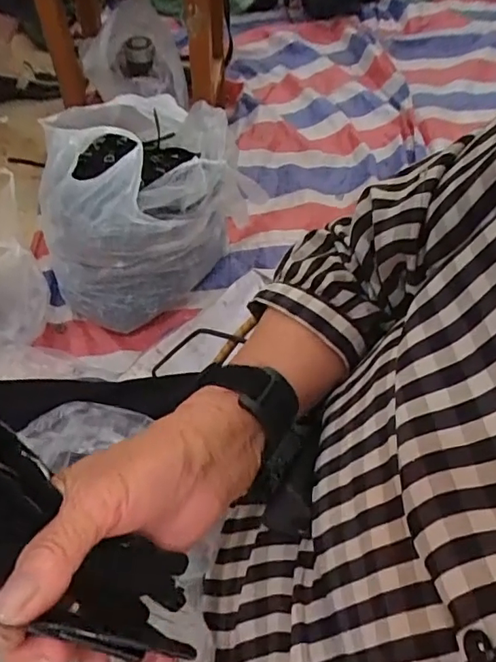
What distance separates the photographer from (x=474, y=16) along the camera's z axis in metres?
1.346

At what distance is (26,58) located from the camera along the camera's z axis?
123.0 cm

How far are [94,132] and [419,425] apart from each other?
0.704 m

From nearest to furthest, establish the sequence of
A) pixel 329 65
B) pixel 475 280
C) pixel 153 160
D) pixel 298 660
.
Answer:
pixel 475 280
pixel 298 660
pixel 153 160
pixel 329 65

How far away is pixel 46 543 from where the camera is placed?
0.209 meters

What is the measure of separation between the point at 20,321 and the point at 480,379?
0.790 m

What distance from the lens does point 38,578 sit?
19.9 centimetres

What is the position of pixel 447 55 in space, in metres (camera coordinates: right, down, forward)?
(0.491, -0.679, 1.295)

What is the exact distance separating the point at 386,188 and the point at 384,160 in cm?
84.6

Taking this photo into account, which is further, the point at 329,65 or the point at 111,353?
the point at 329,65

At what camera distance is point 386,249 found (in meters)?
0.304

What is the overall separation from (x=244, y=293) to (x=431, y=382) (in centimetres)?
70.8

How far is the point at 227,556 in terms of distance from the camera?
0.319m

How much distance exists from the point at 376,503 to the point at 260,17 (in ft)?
4.118

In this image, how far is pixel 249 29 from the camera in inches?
47.16

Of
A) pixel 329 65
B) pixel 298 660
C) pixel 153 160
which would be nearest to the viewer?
pixel 298 660

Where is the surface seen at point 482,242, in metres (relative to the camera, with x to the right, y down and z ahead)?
(0.101, -0.038, 0.227)

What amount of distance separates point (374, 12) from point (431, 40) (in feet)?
0.515

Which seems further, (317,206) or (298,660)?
(317,206)

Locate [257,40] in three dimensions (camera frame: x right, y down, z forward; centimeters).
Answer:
(2.3, -66.6, 120.5)

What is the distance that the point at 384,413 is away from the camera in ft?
0.846

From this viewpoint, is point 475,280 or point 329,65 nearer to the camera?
point 475,280

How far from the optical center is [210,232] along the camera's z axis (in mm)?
859
